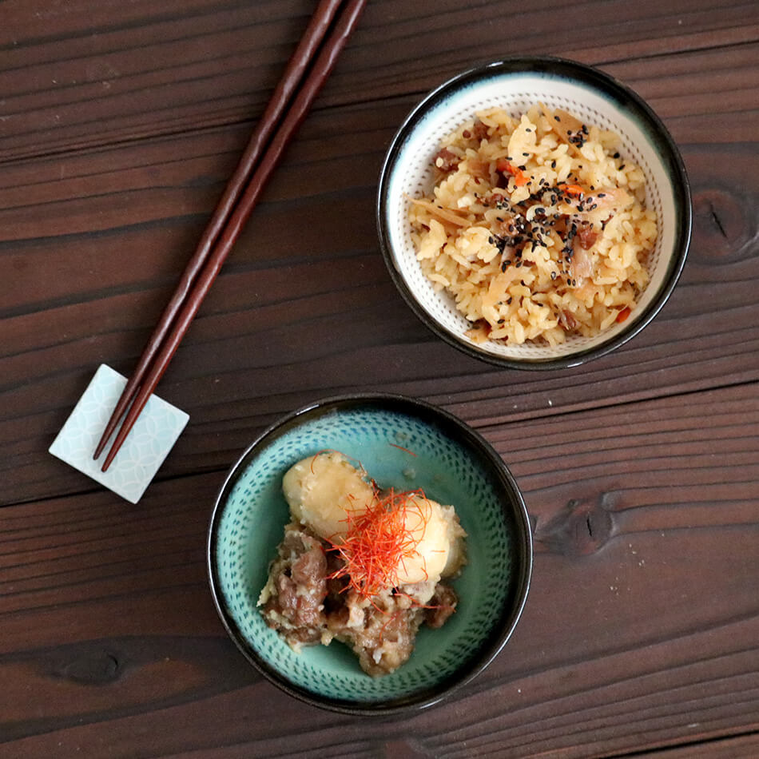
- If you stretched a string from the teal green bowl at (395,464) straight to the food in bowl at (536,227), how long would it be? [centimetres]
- 11.0 centimetres.
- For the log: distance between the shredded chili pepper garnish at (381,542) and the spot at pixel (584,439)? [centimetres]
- 10.7 centimetres.
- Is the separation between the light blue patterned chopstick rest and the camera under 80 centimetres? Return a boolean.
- True
